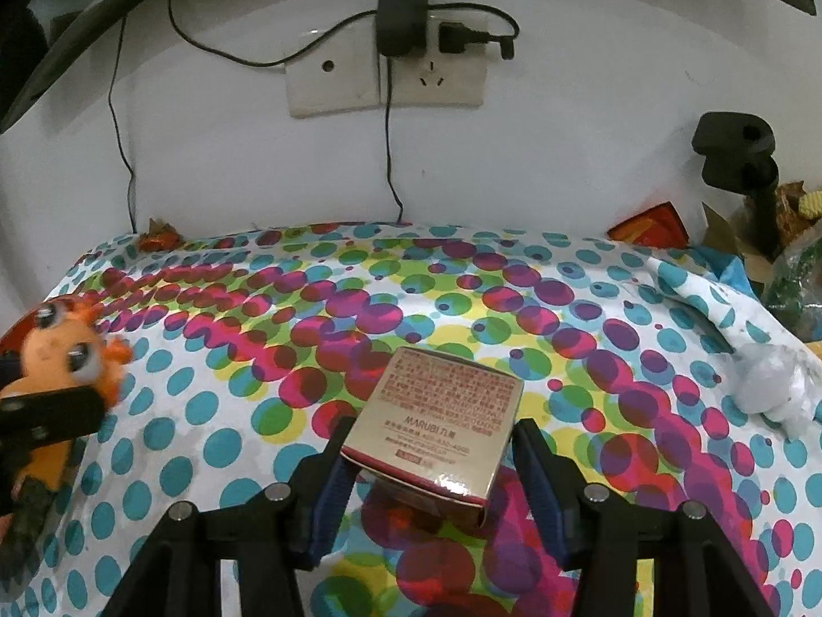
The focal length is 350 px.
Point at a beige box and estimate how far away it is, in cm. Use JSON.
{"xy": [431, 431], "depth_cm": 9.4}
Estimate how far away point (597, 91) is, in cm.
21.6
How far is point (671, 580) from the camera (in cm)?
4.8
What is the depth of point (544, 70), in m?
0.21
